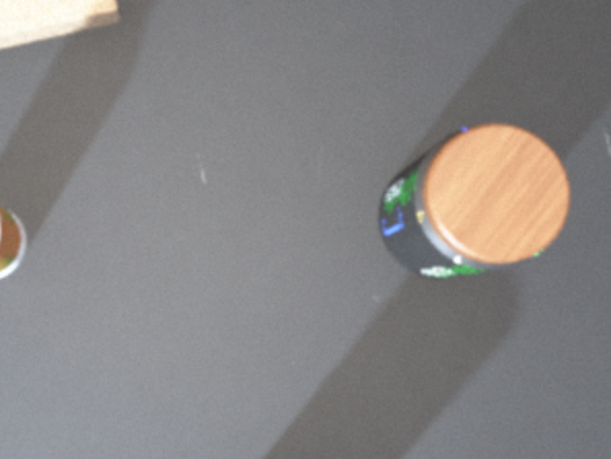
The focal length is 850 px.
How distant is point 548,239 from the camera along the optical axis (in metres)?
0.487

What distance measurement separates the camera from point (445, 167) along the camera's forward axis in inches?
19.13

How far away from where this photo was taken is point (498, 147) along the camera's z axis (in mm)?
490

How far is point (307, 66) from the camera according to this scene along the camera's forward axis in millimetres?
626

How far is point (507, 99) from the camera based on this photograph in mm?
638

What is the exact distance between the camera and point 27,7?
1.913 feet

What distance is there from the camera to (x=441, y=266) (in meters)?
0.539

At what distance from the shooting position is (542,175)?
1.610 feet

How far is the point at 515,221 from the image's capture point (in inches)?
19.16
